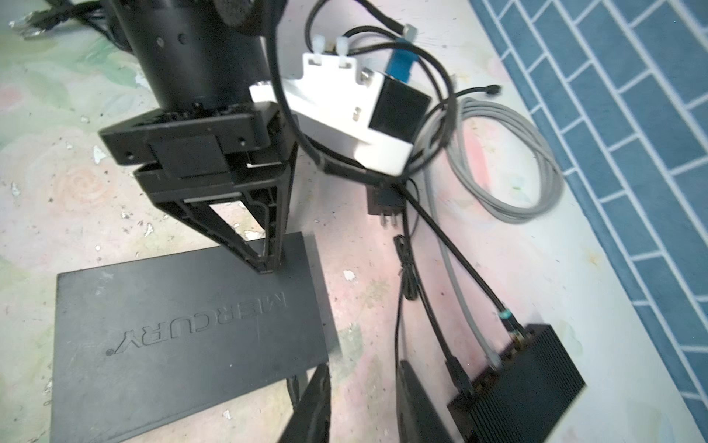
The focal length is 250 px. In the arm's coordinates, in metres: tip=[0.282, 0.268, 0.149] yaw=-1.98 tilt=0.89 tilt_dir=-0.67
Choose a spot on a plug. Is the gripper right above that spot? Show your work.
Plug: at (293, 385)
Where the gripper would land: (313, 356)
Error right in the image ≈ -0.011 m
Error up in the image ≈ -0.020 m
Image right, in the arm's axes = (cos(yaw), sin(yaw)) = (cos(-1.98), sin(-1.98)) = (-0.398, -0.917)
Image up, in the arm's axes = (-sin(yaw), cos(yaw)) = (0.917, -0.398)
Move = error right × image right + error up × image up = -0.011 × (-0.398, -0.917) + (-0.020) × (0.917, -0.398) = (-0.014, 0.018) m
New position = tip + move = (0.282, 0.268) + (-0.014, 0.018) = (0.268, 0.286) m
Length of the move = √((-0.014)² + 0.018²) = 0.023 m
Lined up (within 0.02 m)? 0.023 ≥ 0.02, so no
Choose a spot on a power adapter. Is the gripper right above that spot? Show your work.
Power adapter: at (382, 199)
Where the gripper would land: (313, 356)
Error right in the image ≈ 0.062 m
Error up in the image ≈ 0.134 m
Image right, in the arm's axes = (cos(yaw), sin(yaw)) = (cos(-1.98), sin(-1.98)) = (-0.398, -0.917)
Image up, in the arm's axes = (-sin(yaw), cos(yaw)) = (0.917, -0.398)
Move = error right × image right + error up × image up = 0.062 × (-0.398, -0.917) + 0.134 × (0.917, -0.398) = (0.098, -0.110) m
New position = tip + move = (0.282, 0.268) + (0.098, -0.110) = (0.380, 0.158) m
Length of the move = √(0.098² + (-0.110)²) = 0.147 m
Lined up (within 0.02 m)? 0.147 ≥ 0.02, so no
